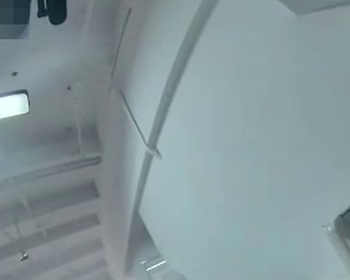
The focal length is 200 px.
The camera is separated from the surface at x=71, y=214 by 3.70 m.
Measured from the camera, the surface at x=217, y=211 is 1.09 m away.
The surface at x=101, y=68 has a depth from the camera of 2.16 m.
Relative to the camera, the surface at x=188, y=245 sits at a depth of 1.42 m.
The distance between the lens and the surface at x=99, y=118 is 2.82 m.
